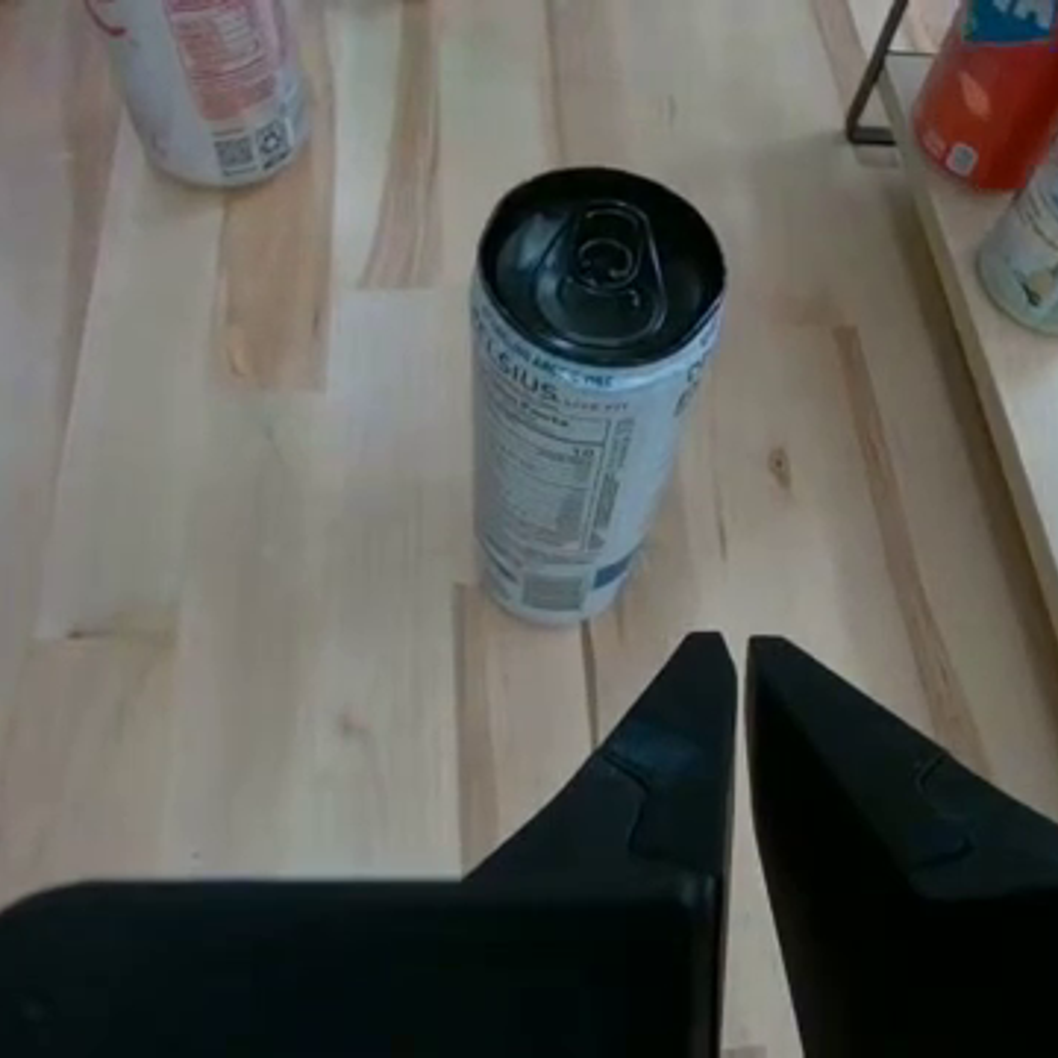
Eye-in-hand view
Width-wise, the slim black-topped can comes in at 5.2 cm.
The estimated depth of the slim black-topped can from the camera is 20.3 cm.
